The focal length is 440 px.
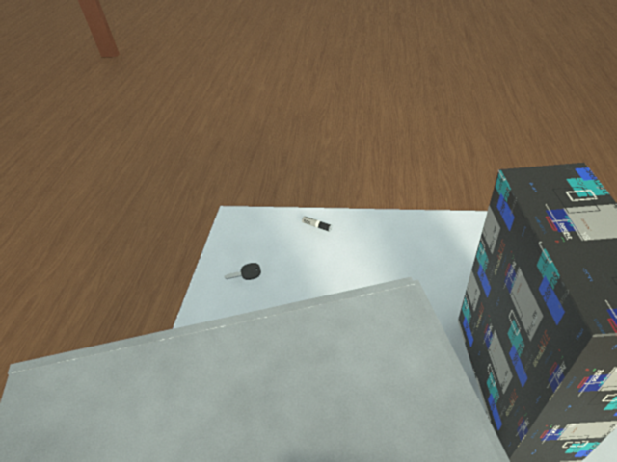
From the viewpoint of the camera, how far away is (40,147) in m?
2.17

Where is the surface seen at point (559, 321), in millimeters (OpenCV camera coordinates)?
(157, 57, 277)

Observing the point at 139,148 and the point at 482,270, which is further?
the point at 139,148

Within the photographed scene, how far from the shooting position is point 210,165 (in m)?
1.95

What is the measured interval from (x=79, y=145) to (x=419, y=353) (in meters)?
2.30

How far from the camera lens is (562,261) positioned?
0.28m

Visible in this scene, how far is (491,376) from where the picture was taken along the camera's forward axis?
0.41 meters

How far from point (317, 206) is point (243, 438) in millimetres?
1503

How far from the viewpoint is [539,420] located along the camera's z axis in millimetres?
322

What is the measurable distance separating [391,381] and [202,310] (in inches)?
14.40

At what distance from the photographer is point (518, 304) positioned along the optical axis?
0.34 meters

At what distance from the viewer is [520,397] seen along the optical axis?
0.35 meters

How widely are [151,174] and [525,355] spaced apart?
1843 millimetres

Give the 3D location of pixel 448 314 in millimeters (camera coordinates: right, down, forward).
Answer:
(162, 96, 510)

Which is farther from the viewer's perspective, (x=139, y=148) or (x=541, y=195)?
(x=139, y=148)

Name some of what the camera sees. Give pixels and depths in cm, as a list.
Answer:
- battery [316, 223]: 62.2 cm
- key [247, 271]: 57.7 cm

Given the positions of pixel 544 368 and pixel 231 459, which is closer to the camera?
pixel 231 459

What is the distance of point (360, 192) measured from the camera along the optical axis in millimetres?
1736
